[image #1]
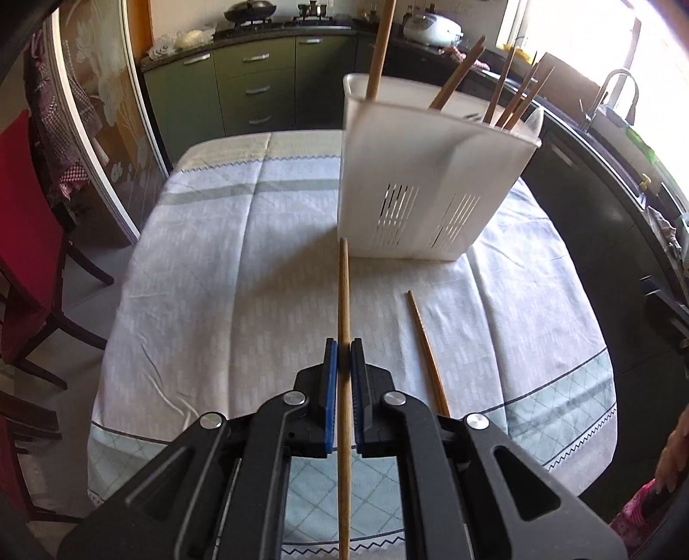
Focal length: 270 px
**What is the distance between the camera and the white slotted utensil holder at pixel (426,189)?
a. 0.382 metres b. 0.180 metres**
b. 0.180 metres

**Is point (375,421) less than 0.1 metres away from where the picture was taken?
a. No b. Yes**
b. Yes

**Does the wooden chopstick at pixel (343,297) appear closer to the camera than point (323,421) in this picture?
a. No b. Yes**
a. No

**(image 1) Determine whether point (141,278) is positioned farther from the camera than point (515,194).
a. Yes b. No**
b. No

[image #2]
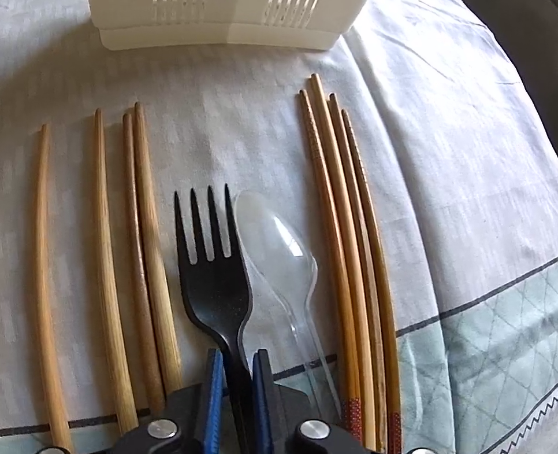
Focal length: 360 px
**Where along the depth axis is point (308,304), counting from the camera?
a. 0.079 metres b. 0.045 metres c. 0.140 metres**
c. 0.140 metres

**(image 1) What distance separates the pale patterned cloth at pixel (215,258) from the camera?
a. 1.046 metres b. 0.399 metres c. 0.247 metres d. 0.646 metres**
c. 0.247 metres

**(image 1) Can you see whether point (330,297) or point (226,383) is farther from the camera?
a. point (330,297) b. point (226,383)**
a. point (330,297)

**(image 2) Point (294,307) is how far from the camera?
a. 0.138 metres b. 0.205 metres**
a. 0.138 metres

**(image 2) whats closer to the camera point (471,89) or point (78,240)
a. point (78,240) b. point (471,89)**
a. point (78,240)

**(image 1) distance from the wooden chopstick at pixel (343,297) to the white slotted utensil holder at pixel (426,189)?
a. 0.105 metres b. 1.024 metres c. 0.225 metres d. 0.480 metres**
a. 0.105 metres

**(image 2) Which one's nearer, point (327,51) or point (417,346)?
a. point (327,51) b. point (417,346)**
b. point (417,346)

